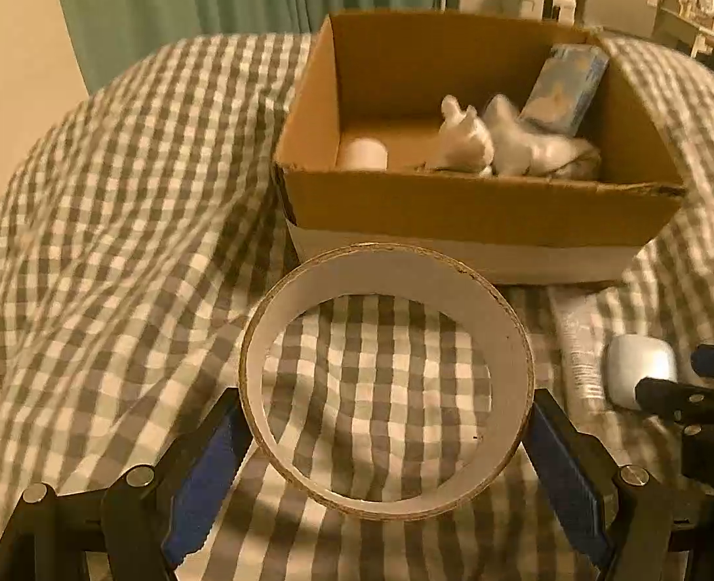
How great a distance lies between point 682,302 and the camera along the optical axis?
0.688 feet

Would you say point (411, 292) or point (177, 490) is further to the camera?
point (411, 292)

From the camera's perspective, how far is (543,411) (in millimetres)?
97

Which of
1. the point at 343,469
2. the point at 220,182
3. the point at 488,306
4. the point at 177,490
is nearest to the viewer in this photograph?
the point at 177,490

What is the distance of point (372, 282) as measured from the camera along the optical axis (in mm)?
141

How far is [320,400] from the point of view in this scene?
19.5 cm

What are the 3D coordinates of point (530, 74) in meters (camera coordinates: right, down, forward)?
(0.142, -0.181, 0.280)

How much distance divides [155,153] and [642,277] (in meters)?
0.383

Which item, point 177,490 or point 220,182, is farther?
point 220,182

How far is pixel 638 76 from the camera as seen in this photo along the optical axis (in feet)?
0.982

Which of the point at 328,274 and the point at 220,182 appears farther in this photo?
the point at 220,182

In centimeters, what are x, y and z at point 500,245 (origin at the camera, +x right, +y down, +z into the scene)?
(7.6, -2.4, 20.5)

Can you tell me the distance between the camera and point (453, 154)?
0.256m

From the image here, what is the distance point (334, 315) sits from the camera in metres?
0.238

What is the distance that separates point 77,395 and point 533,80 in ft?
1.235

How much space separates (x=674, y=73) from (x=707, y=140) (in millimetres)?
100

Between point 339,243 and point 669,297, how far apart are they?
0.229 metres

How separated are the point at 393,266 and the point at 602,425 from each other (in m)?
0.162

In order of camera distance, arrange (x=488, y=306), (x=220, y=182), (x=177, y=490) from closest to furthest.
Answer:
(x=177, y=490), (x=488, y=306), (x=220, y=182)

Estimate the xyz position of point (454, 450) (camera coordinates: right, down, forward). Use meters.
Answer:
(0.048, 0.081, 0.190)

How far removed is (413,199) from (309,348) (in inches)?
3.72

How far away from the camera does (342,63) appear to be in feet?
0.961

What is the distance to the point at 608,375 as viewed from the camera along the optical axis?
206 mm
